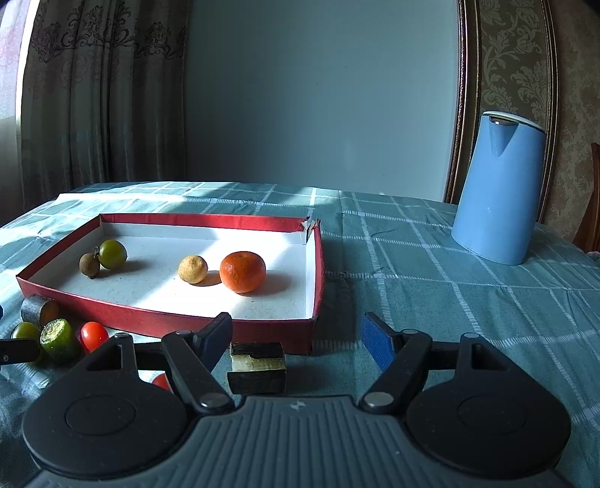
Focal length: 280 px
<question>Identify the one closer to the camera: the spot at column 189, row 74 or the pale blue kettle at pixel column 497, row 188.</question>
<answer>pale blue kettle at pixel column 497, row 188</answer>
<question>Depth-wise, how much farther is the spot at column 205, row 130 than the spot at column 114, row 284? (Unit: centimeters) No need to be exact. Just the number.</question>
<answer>96</answer>
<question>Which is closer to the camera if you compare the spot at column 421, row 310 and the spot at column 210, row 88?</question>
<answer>spot at column 421, row 310</answer>
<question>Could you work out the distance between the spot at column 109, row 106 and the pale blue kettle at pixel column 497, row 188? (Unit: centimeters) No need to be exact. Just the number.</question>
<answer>125</answer>
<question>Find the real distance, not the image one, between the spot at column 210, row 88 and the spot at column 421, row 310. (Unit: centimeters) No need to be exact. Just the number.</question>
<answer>130</answer>
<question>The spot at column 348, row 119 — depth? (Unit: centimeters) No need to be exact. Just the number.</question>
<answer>99</answer>
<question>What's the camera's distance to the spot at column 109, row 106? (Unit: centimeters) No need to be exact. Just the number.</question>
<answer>82</answer>
